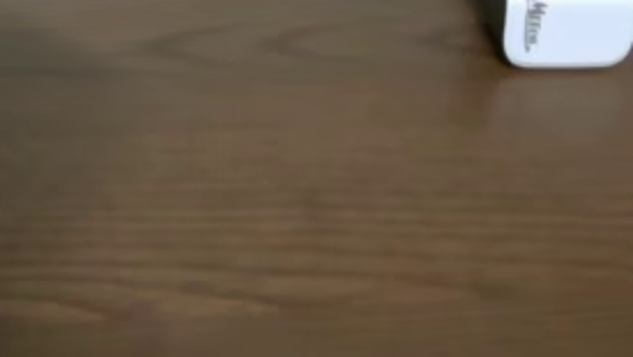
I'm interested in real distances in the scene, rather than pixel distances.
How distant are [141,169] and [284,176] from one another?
77 mm

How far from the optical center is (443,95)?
18.47 inches

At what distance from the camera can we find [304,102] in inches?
18.04

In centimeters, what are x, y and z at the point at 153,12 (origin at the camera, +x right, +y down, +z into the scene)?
(-12.5, -12.6, 55.5)

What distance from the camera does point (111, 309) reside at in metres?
0.322

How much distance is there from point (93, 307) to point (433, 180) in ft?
0.604

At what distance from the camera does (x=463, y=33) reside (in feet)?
1.766

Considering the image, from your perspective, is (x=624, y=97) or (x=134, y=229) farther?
(x=624, y=97)

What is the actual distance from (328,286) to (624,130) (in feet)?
0.716

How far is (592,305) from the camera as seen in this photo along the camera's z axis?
33.4 cm

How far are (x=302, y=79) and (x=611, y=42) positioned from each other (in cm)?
20.3

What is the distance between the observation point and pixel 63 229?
0.362m

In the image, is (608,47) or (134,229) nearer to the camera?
(134,229)

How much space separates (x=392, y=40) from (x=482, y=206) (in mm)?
182

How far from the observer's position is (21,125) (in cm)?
43.2

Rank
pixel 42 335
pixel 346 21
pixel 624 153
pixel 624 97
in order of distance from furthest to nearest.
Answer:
1. pixel 346 21
2. pixel 624 97
3. pixel 624 153
4. pixel 42 335

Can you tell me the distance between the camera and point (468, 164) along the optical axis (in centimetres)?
41.2

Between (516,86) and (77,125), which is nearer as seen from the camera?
(77,125)

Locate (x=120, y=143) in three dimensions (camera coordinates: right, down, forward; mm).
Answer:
(-111, -20, 420)

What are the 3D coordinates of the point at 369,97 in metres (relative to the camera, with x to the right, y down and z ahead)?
(0.032, -0.051, 0.464)

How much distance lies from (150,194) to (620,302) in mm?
227

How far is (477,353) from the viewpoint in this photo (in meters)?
0.312

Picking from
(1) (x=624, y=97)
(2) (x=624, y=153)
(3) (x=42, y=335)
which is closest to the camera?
(3) (x=42, y=335)
